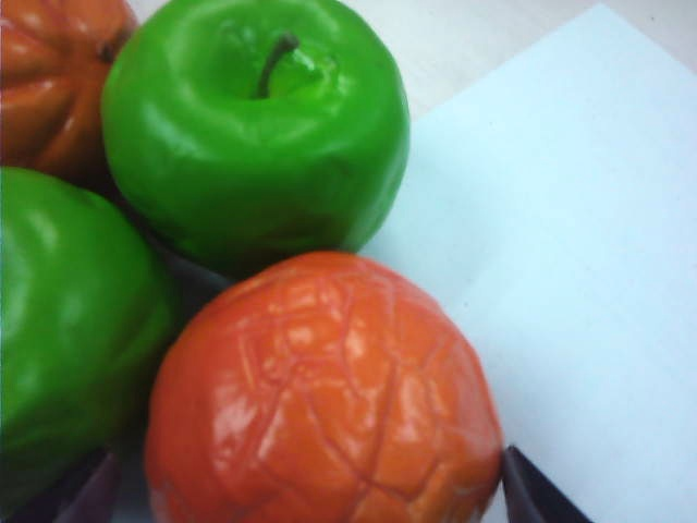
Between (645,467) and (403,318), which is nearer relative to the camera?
(403,318)

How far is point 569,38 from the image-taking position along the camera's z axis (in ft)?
0.680

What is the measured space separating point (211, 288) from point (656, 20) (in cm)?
21.4

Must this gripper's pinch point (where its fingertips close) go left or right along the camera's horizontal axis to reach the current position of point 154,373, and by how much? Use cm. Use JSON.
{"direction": "left", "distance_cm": 3.5}

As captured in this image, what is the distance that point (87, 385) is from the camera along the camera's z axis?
0.094m

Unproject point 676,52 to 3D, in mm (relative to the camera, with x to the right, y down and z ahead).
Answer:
(133, -86, 205)

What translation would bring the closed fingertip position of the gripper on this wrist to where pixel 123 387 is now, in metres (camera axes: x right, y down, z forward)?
(-0.038, -0.011, 0.005)

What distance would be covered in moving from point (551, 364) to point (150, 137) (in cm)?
13.1

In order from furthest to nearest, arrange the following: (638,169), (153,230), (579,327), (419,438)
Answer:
(638,169) > (579,327) > (153,230) > (419,438)

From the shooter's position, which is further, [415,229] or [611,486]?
[415,229]

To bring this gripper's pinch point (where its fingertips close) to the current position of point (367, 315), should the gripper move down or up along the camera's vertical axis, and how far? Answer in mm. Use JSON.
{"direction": "up", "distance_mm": 27}

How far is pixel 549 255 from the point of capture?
6.70 inches

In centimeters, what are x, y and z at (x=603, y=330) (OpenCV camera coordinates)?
(8.0, 2.3, 16.0)

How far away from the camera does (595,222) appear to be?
175 millimetres

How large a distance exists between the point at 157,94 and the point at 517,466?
0.106 metres

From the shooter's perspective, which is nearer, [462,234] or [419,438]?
[419,438]

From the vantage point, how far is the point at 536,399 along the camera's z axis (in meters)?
0.152

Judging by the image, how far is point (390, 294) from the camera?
9.4cm

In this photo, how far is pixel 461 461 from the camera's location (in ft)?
0.274

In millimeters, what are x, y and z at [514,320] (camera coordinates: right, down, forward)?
(52, 20, 161)

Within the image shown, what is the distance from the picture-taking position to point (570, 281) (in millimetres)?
166

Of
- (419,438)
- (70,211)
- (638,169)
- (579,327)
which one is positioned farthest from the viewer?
(638,169)

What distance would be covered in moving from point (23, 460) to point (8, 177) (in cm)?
5.7

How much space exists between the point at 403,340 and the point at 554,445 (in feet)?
0.288

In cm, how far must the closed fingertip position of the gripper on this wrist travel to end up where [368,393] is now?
2.4

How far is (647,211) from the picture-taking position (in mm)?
177
